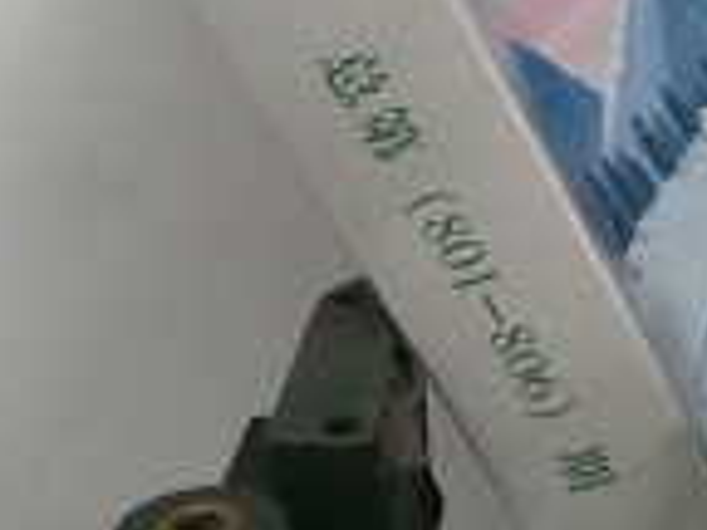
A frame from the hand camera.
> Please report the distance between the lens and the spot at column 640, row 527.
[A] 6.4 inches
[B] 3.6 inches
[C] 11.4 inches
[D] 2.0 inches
B
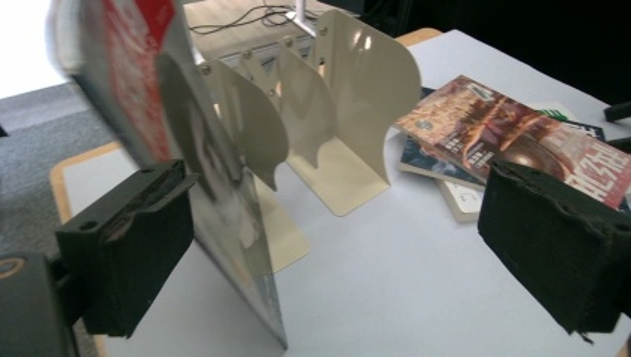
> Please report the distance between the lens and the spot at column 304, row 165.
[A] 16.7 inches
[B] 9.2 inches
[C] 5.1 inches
A
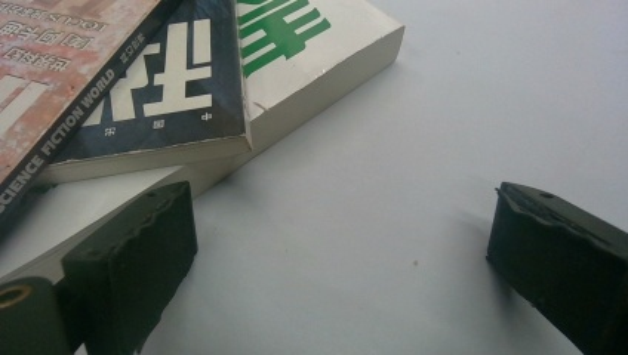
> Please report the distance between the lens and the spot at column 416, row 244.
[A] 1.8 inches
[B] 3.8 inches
B
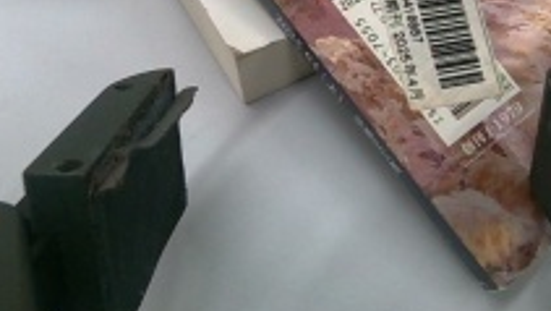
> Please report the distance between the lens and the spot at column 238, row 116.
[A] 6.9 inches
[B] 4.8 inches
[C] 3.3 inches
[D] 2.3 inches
B
